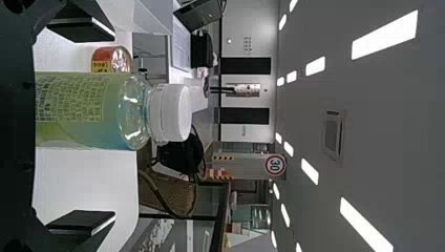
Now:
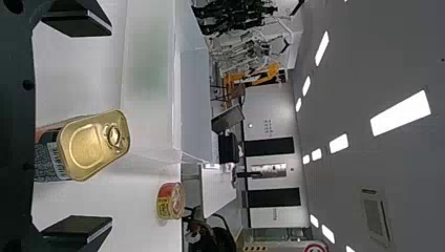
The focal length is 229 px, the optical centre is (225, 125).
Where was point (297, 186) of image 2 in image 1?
[268, 106]
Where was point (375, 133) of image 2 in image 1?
[353, 57]
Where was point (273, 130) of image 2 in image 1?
[252, 49]
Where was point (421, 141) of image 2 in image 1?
[395, 66]
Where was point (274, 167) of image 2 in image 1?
[248, 87]
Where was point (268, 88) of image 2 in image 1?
[251, 0]
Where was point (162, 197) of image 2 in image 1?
[97, 61]
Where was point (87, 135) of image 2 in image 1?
out of view
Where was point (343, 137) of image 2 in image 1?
[321, 59]
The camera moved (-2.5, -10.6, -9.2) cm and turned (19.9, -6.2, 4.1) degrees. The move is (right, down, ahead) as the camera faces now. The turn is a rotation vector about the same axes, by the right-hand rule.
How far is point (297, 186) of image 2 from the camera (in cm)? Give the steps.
Match in image 1: (268, 106)
Lens distortion: small
Without the rotation = (268, 106) rotated by (-19.9, 6.2, -4.1) degrees = (298, 183)
Parallax in y = 183 - 186 = -3 px, too small to triangulate
Depth ~ 601.0 cm
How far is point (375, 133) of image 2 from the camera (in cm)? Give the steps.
Match in image 1: (353, 57)
Lens distortion: small
Without the rotation = (353, 57) rotated by (-19.9, 6.2, -4.1) degrees = (378, 127)
Parallax in y = 127 - 133 = -6 px, too small to triangulate
Depth ~ 316.5 cm
